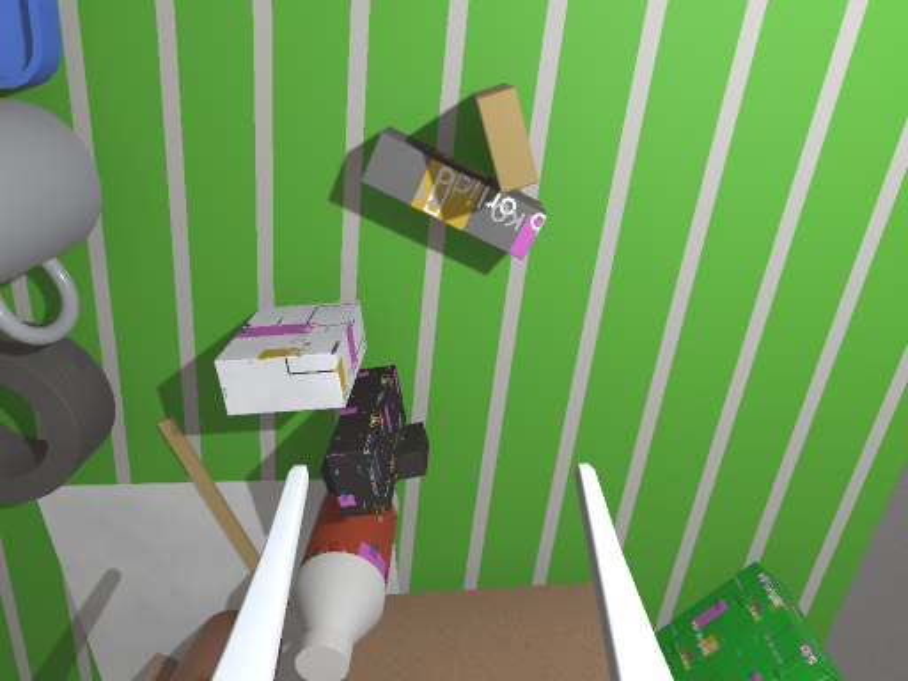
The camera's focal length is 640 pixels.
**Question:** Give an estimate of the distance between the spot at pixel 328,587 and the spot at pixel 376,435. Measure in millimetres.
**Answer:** ~101 millimeters

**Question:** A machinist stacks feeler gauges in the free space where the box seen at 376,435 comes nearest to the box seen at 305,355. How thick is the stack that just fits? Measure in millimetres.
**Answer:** ~16 millimeters

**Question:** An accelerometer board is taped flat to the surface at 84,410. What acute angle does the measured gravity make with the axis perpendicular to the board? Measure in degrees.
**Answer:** ~90°

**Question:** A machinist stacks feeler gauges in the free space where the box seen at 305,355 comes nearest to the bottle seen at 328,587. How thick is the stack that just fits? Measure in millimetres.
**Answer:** ~100 millimeters

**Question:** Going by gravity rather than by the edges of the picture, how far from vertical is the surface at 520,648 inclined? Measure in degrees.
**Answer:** ~0°

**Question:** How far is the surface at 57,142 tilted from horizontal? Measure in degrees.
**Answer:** ~89°

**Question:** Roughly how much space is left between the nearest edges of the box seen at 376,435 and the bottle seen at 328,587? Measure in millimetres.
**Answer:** ~43 millimeters

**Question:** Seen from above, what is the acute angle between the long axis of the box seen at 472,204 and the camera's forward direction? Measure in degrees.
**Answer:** ~67°

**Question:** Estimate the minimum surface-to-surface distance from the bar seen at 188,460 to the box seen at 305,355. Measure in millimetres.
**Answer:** ~91 millimeters

